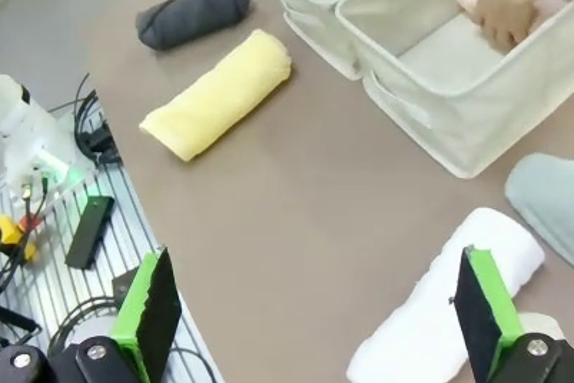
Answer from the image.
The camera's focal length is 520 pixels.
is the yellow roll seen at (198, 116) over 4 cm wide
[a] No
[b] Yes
b
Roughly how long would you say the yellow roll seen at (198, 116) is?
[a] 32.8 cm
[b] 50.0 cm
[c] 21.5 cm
c
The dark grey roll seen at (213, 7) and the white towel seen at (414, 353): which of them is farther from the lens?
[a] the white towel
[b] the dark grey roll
b
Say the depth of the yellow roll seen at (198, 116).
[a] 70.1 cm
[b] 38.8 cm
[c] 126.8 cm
a
